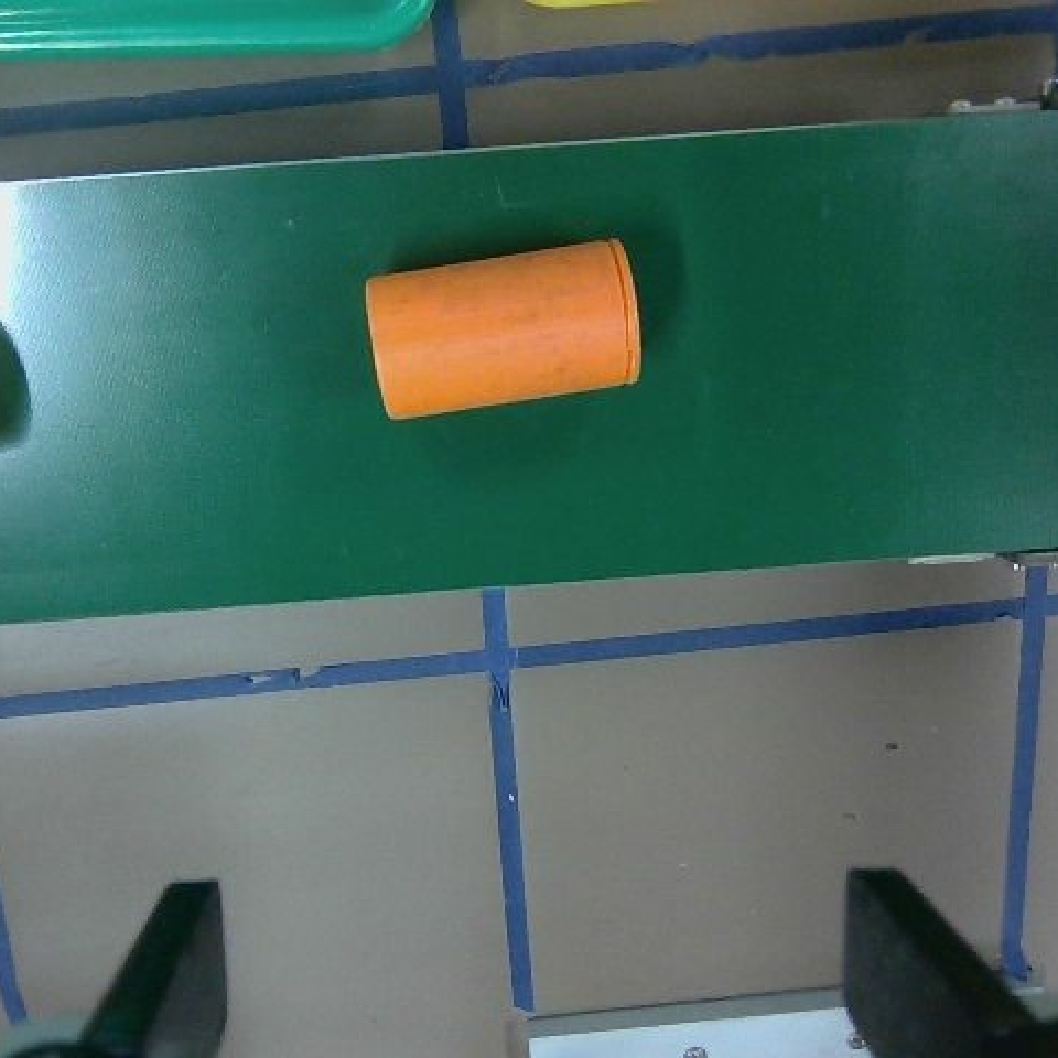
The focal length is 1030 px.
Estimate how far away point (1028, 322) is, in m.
0.347
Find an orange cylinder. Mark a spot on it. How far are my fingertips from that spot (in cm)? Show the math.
Where the fingertips would meet: at (527, 898), depth ≈ 16.0 cm
Orange cylinder: at (527, 325), depth ≈ 31.6 cm
Ahead = object depth - fingertip depth = 31.6 - 16.0 = 15.6 cm
Right of the fingertips ≈ 1.2 cm
Down from the fingertips ≈ -12.1 cm
Straight-line distance = √(ahead² + right² + down²) = √(15.6² + 1.2² + (-12.1)²) = 19.8 cm
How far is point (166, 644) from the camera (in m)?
0.447
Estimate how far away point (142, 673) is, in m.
0.450
